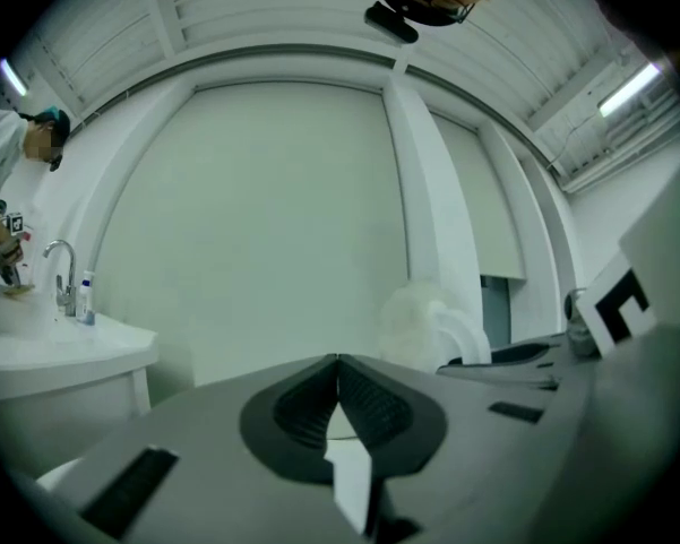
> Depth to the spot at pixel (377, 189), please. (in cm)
About 66.6 centimeters.
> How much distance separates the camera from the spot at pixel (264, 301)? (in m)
About 0.483 meters.
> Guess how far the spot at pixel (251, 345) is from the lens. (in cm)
About 44.4 centimeters.
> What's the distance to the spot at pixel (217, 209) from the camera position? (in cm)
About 51.9 centimeters.
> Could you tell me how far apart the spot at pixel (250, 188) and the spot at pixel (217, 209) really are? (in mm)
About 145 millimeters.
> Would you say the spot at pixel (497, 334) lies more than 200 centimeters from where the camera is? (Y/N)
N.
